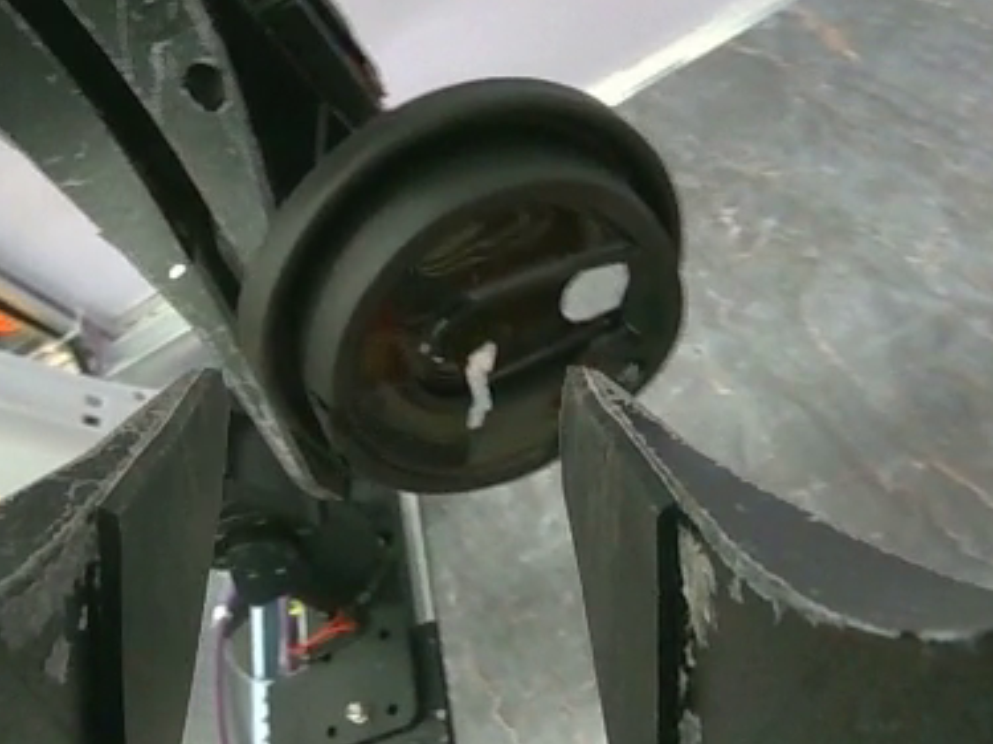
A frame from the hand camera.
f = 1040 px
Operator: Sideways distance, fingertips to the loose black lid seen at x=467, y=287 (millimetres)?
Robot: right 13
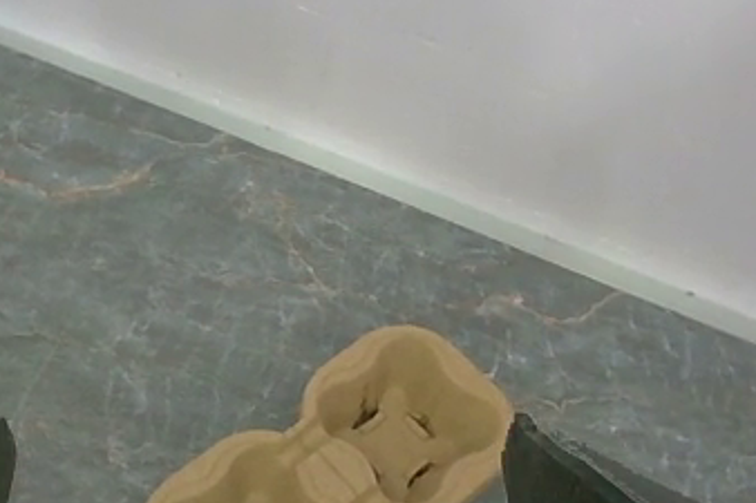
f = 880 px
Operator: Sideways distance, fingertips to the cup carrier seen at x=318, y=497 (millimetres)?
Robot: right 28
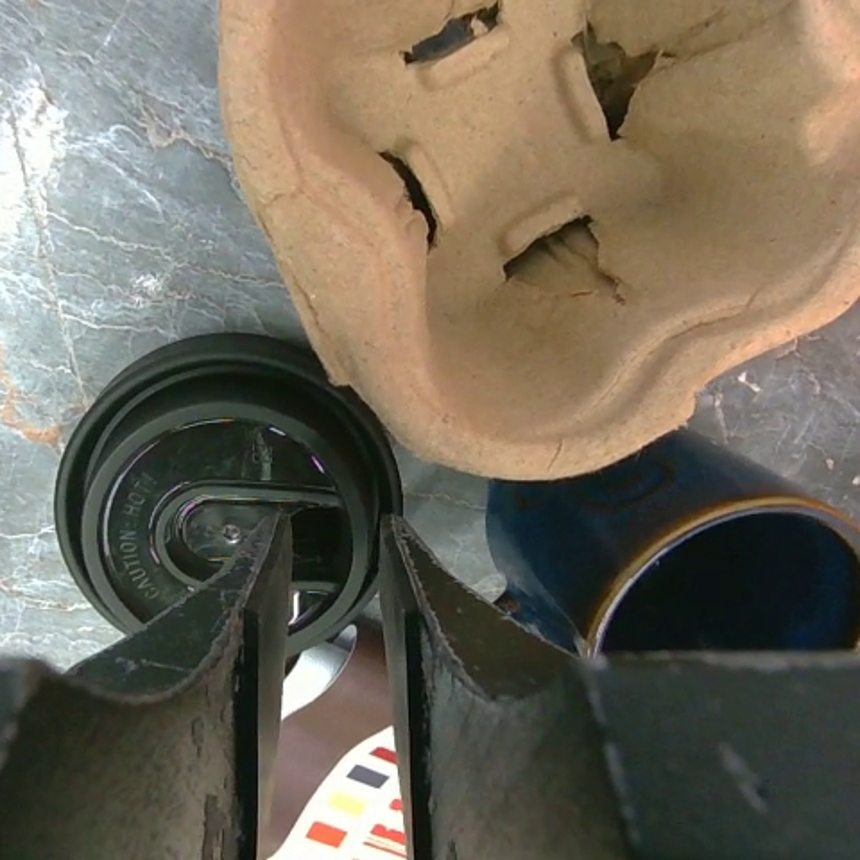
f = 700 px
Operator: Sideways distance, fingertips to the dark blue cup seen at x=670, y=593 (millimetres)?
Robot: right 85
